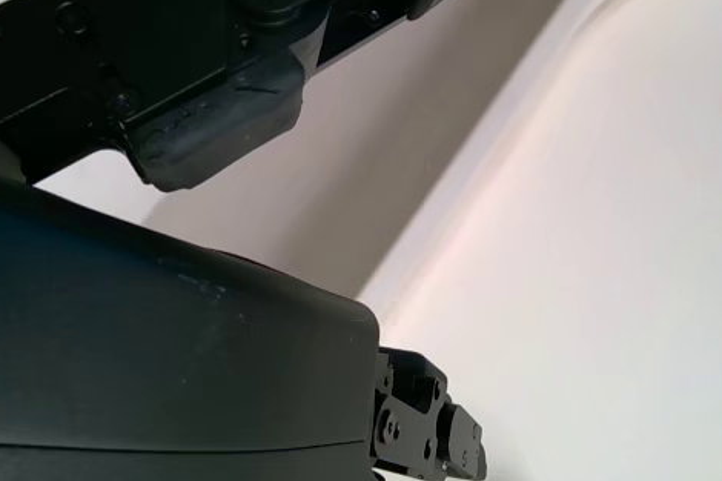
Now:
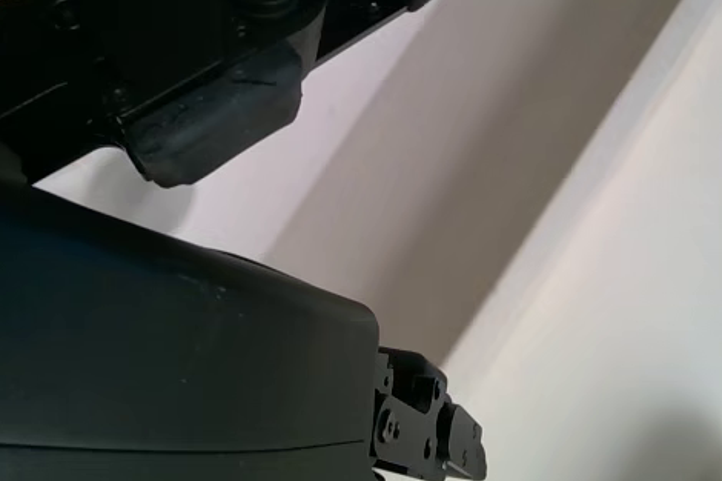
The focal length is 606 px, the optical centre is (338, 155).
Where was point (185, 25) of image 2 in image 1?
on the gripper
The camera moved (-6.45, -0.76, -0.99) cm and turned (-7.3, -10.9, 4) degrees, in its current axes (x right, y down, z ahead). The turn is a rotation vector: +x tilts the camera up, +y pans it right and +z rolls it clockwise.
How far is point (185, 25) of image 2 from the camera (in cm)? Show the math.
Match in image 1: it moves with the camera, so can't triangulate
Depth ≈ 7.4 cm
